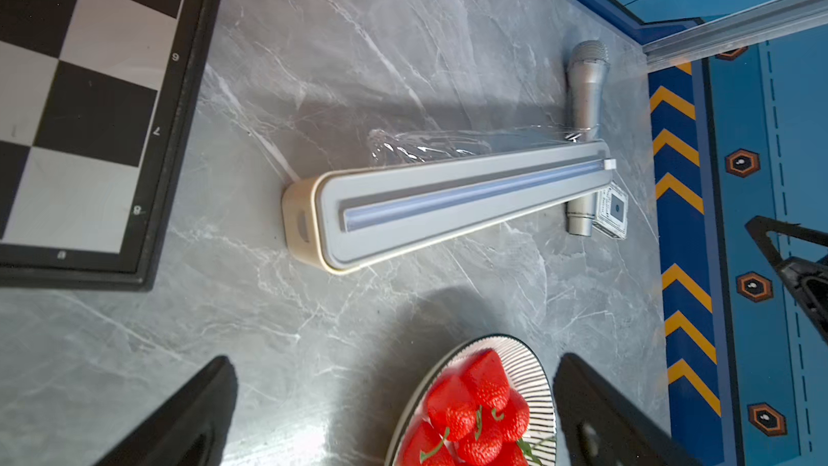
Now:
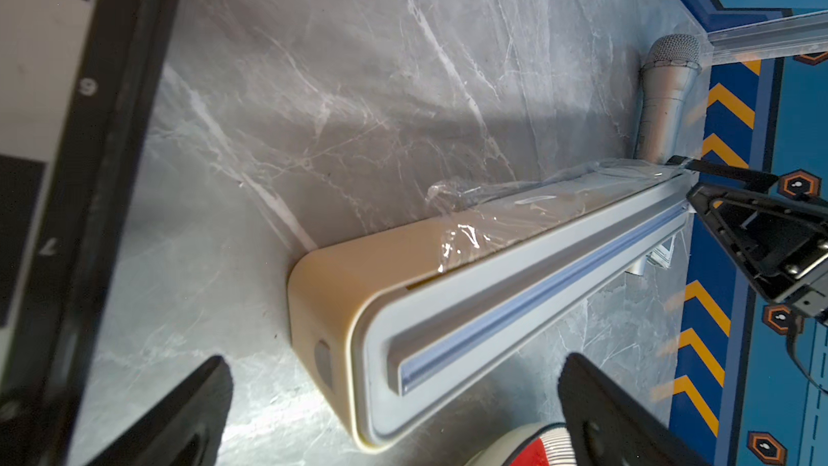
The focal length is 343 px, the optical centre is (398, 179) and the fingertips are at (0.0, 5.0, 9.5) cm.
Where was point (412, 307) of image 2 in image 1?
[354, 183]
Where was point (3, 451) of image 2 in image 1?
[134, 231]
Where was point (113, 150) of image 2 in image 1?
[186, 87]
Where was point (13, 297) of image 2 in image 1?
[141, 152]
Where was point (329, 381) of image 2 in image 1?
[305, 235]
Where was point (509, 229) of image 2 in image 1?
[431, 159]
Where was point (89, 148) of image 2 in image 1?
[175, 86]
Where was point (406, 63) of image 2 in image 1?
[357, 63]
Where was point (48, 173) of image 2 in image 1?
[158, 95]
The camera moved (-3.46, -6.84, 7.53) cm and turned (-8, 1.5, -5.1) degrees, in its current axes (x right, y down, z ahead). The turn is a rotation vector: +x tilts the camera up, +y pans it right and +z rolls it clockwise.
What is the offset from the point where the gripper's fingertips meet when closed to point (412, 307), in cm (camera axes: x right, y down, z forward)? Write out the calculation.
In image 1: (354, 183)
Lens distortion: small
With the camera's turn undone = (354, 183) rotated by (8, -1.5, 5.1) degrees = (346, 130)
Disparity in y = 130 − 307 = -177 px
Pixels from centre = 130 − 179 = -49 px
Depth = (focal length × move down − pixels from centre × move ahead) / disparity = (343 × (-6.84) − (-49) × 7.53) / (-177) = (-2346.12 − (-368.97)) / (-177) = -1977.15 / (-177) = 11.2 cm
Right of the camera ≈ 0.5 cm
Down from the camera ≈ 3.9 cm
From the fingertips = (right, down, depth) − fingertips = (0.5, 3.9, 11.2) − (0.0, 5.0, 9.5) = (0.5, -1.1, 1.7) cm
If I closed now, would that point be between the fingertips? no
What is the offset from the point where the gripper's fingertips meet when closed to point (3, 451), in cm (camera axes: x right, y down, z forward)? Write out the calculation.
In image 1: (134, 231)
Lens distortion: small
With the camera's turn undone = (134, 231) rotated by (8, -1.5, 5.1) degrees = (120, 159)
Disparity in y = 159 − 451 = -292 px
Pixels from centre = 159 − 179 = -20 px
Depth = (focal length × move down − pixels from centre × move ahead) / disparity = (343 × (-6.84) − (-20) × 7.53) / (-292) = (-2346.12 − (-150.6)) / (-292) = -2195.52 / (-292) = 7.5 cm
Right of the camera ≈ -8.7 cm
Down from the camera ≈ 5.6 cm
From the fingertips = (right, down, depth) − fingertips = (-8.7, 5.6, 7.5) − (0.0, 5.0, 9.5) = (-8.7, 0.6, -2.0) cm
If I closed now, would that point be between the fingertips? no
